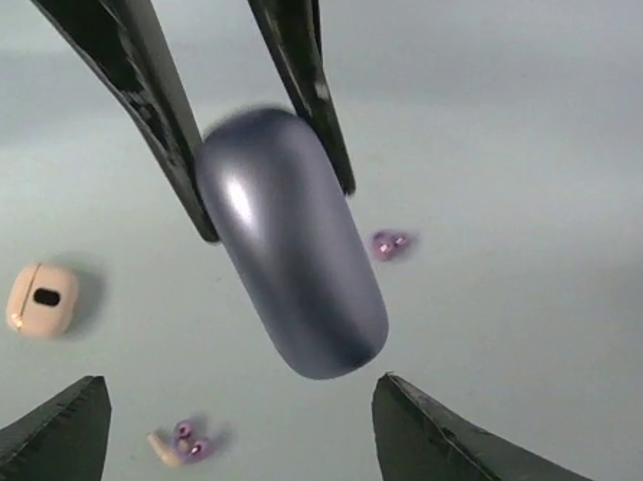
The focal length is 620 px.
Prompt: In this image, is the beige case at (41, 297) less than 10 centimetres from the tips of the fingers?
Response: Nope

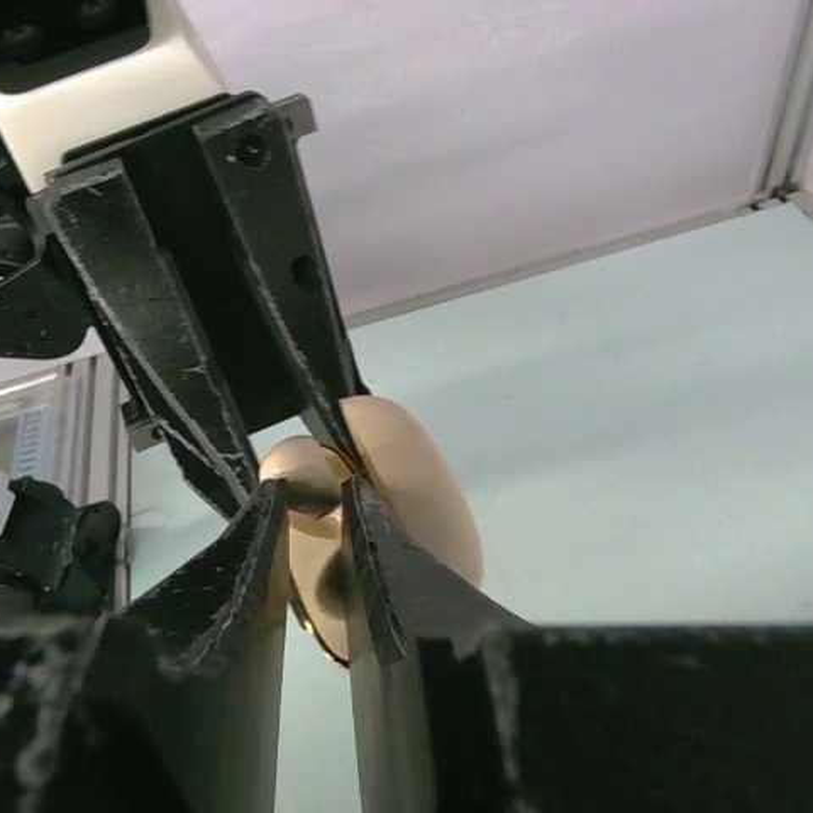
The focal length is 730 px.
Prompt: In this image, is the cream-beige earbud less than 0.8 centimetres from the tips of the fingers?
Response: Nope

